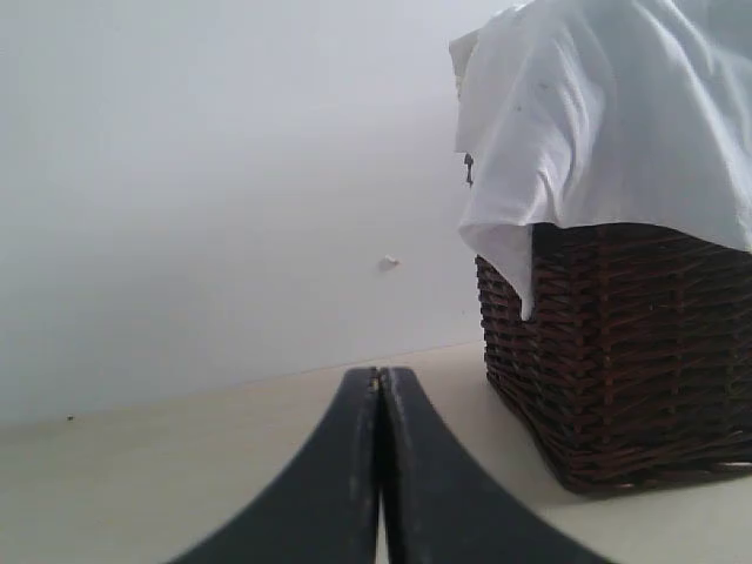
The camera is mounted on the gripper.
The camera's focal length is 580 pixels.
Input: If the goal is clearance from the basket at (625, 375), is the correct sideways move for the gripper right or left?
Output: left
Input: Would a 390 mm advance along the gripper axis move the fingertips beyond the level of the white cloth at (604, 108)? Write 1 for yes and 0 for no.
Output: 1
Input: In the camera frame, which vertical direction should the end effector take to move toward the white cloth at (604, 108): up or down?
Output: up
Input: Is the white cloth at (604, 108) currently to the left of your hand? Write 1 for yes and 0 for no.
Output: 0
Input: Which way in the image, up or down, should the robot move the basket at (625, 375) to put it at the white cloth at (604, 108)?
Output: up
